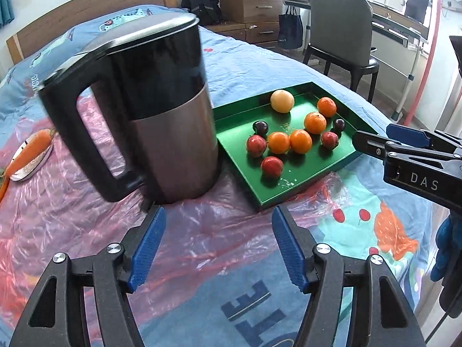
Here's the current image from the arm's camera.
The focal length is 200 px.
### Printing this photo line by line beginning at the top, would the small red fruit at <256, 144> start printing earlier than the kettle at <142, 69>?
No

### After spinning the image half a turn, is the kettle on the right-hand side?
Yes

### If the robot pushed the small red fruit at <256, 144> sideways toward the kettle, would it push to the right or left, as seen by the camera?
Left

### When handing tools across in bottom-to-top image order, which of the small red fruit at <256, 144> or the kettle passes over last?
The kettle

